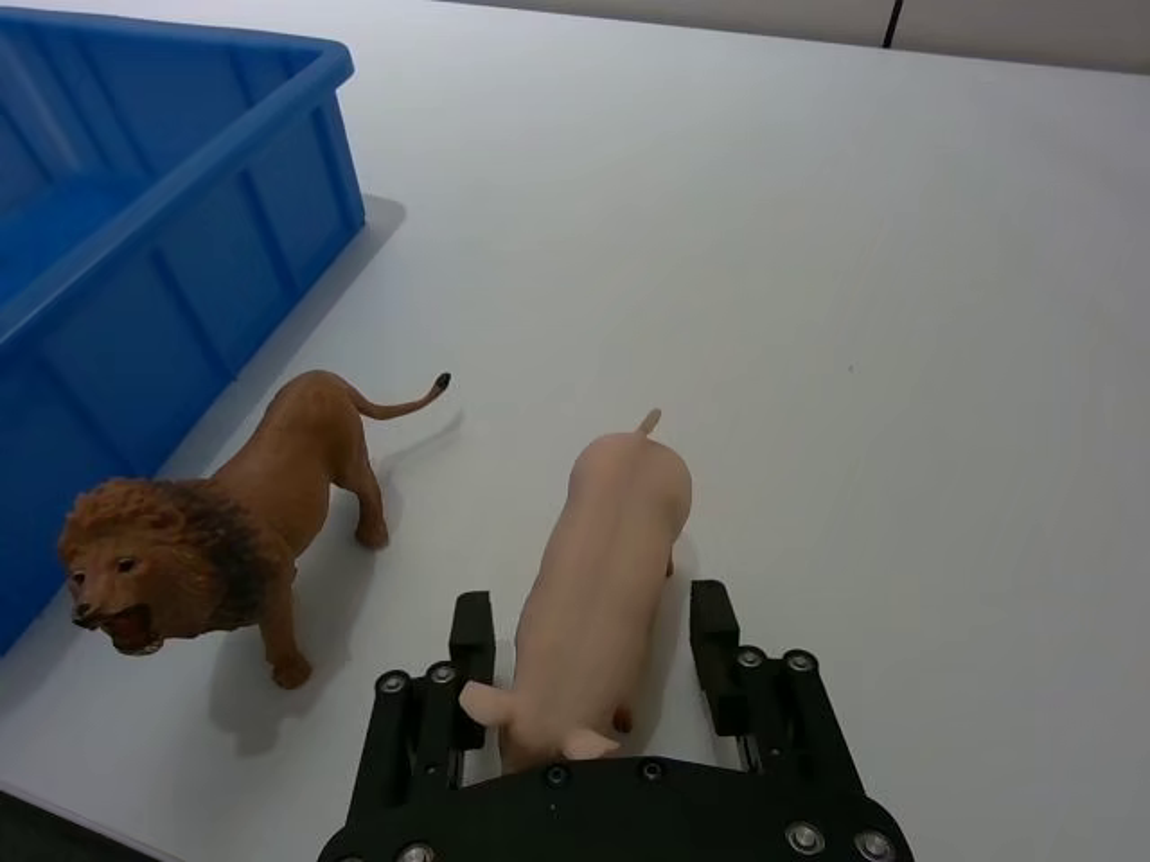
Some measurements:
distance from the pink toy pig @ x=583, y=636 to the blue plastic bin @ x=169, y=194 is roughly 17.3 cm
